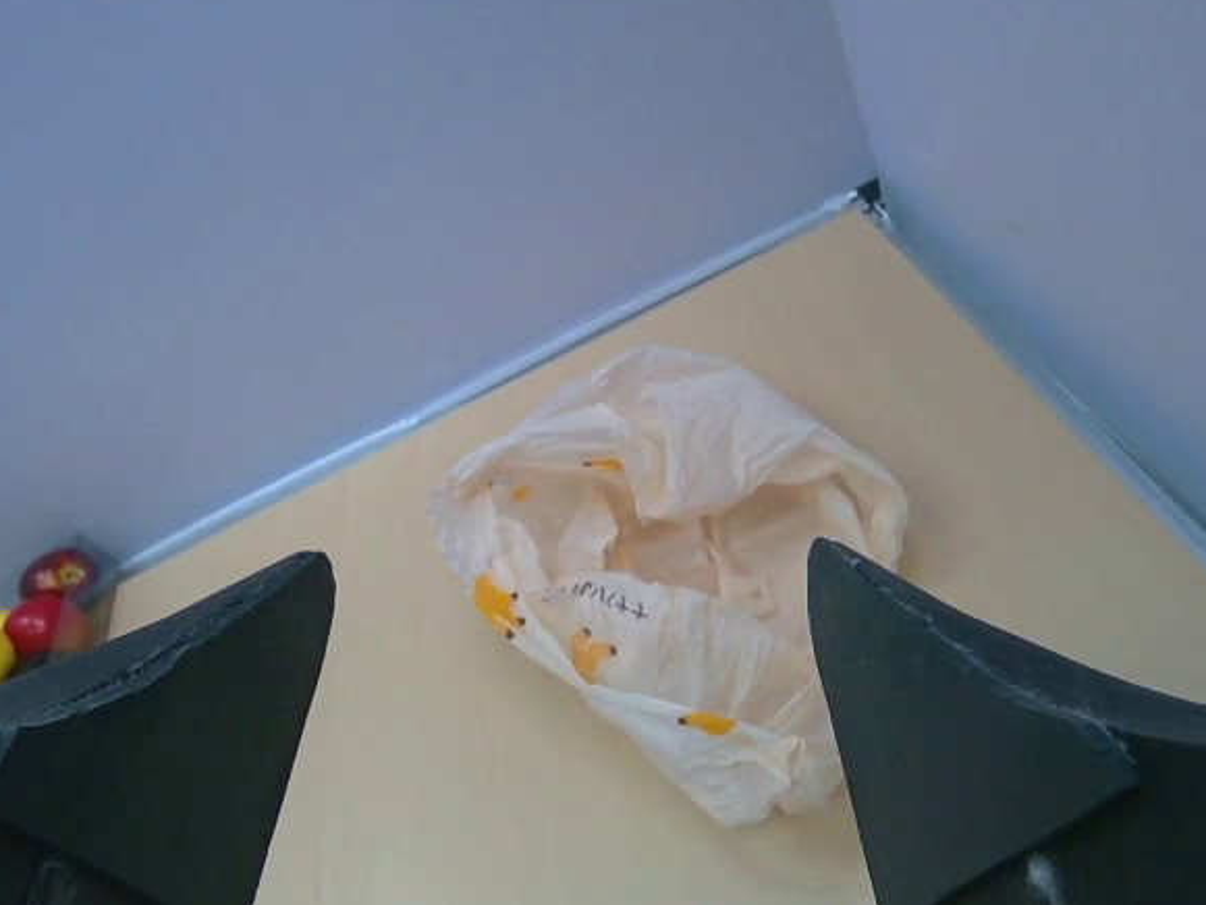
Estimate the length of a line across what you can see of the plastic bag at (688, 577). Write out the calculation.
Actual size ~ 22.7 cm
Endpoints: (586, 696), (820, 424)
Size in the image = sqrt((820 - 586)**2 + (696 - 424)**2) = 359 px
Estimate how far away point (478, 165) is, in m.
0.734
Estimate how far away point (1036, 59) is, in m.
0.428
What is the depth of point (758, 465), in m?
0.521
